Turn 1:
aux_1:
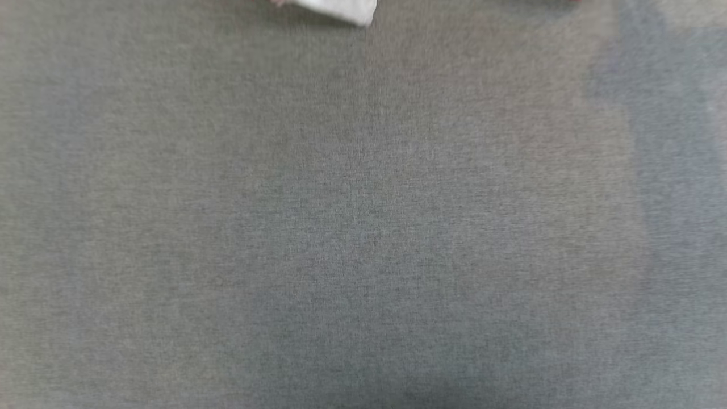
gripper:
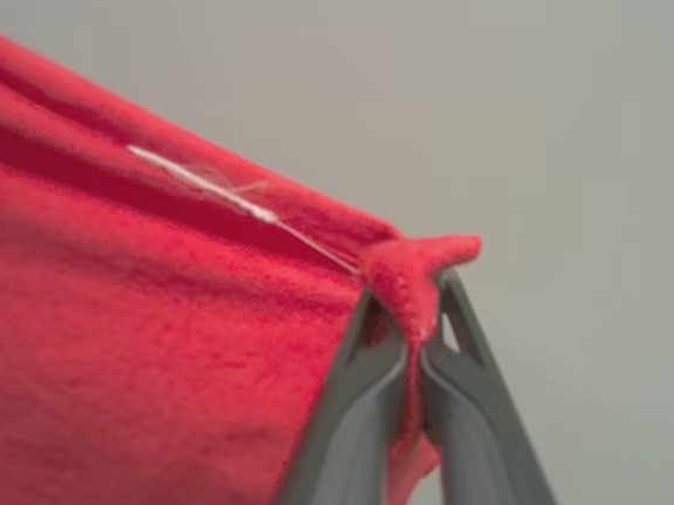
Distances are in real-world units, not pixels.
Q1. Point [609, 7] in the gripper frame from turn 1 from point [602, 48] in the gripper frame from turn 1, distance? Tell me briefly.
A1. Straight line: 1.9 centimeters.

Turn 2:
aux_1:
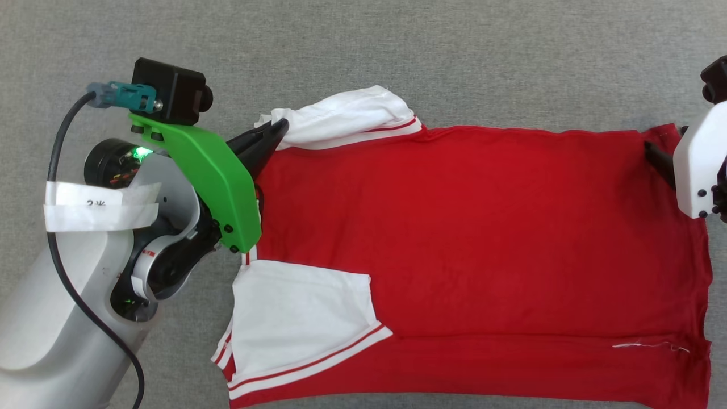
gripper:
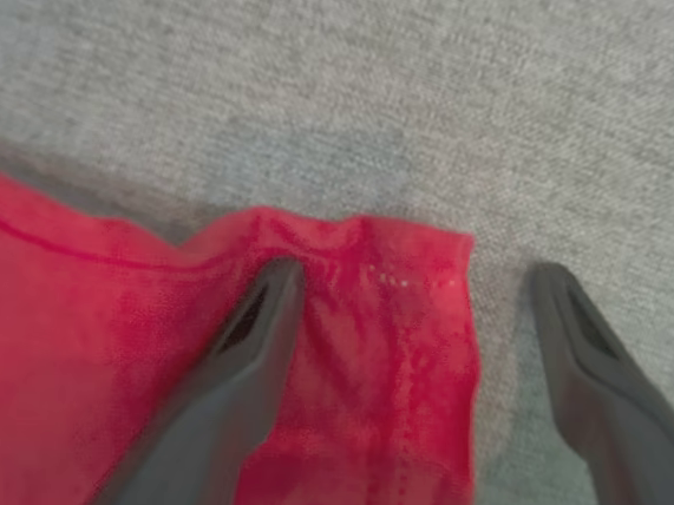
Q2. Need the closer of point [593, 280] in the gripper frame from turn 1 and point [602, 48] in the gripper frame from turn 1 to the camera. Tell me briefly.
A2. Point [602, 48] in the gripper frame from turn 1 is closer.

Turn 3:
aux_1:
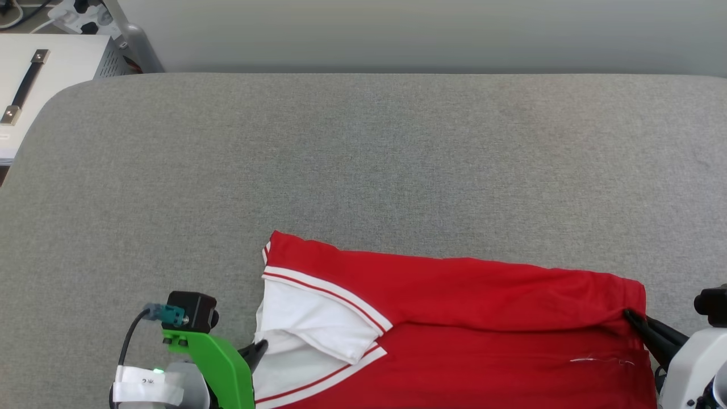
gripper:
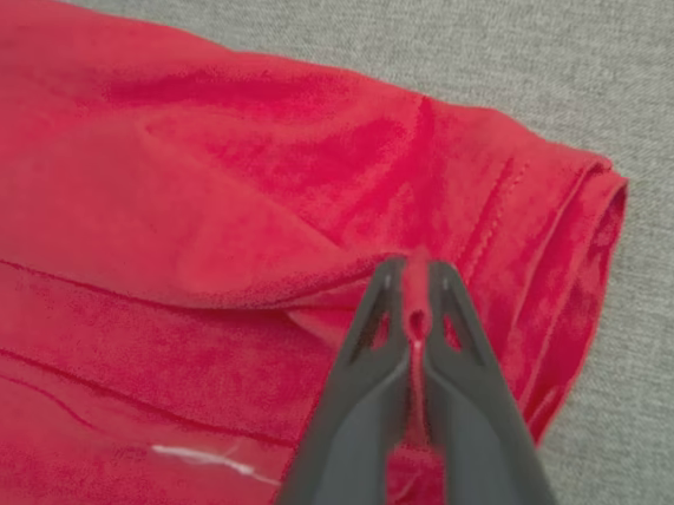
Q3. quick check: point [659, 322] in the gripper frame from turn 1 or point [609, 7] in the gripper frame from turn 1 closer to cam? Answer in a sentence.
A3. The nearer one is point [609, 7] in the gripper frame from turn 1.

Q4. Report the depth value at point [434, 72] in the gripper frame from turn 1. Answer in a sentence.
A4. The camera is 30.5 centimeters from point [434, 72] in the gripper frame from turn 1.

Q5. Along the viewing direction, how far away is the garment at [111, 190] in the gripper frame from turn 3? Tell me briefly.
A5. It's 16.3 centimeters away.

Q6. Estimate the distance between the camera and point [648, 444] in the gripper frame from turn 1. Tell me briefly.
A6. I'd estimate 35.8 centimeters.

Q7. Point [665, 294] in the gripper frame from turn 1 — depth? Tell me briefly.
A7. That's 30.7 centimeters.

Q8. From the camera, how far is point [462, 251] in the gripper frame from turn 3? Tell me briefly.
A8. It's 12.8 centimeters away.

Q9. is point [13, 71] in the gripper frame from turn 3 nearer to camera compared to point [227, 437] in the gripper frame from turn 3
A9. No.

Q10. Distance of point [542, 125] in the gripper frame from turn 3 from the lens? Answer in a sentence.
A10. Point [542, 125] in the gripper frame from turn 3 sits about 14.9 centimeters away.

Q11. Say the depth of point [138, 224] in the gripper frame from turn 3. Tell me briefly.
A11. I'd estimate 15.7 centimeters.

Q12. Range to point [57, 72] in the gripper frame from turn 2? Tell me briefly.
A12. Roughly 9.8 centimeters from the viewpoint.

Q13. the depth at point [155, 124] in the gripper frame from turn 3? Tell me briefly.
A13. Approximately 16.4 centimeters.

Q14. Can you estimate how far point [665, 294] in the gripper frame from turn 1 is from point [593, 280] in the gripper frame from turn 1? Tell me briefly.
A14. Just about 3.9 centimeters.

